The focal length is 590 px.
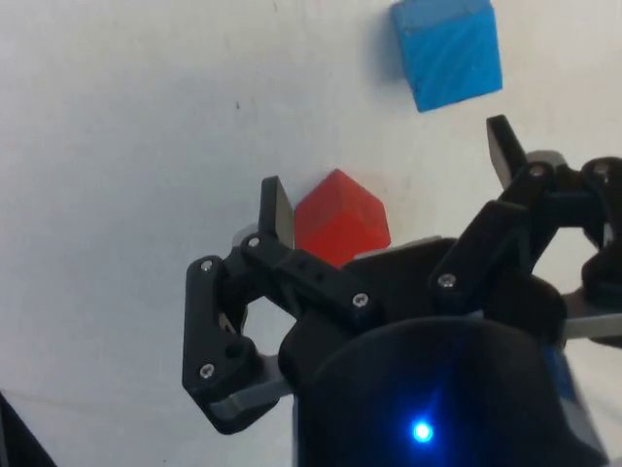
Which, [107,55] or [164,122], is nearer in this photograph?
[107,55]

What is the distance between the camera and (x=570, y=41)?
1.229 feet

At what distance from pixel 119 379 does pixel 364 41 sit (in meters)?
0.401

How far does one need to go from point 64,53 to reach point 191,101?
8.1 centimetres

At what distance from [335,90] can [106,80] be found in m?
0.148

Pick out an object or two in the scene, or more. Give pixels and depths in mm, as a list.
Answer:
- red cube (338, 224): 399 mm
- blue cube (447, 50): 322 mm

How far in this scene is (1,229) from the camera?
0.456 meters

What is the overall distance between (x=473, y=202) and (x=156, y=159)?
238mm

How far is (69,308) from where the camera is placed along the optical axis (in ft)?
1.688

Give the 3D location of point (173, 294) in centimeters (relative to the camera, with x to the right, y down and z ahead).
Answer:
(-11.9, 4.3, 50.7)

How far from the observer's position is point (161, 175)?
429 millimetres

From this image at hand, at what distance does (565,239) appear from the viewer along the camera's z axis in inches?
18.92

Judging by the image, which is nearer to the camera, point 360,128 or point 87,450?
point 360,128

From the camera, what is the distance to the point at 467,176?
0.438m

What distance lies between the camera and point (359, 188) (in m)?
0.433

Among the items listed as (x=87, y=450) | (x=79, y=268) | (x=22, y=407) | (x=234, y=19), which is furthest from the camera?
(x=87, y=450)

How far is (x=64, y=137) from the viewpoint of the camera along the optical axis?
16.03 inches

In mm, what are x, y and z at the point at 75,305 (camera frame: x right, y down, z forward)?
(-204, 52, 511)
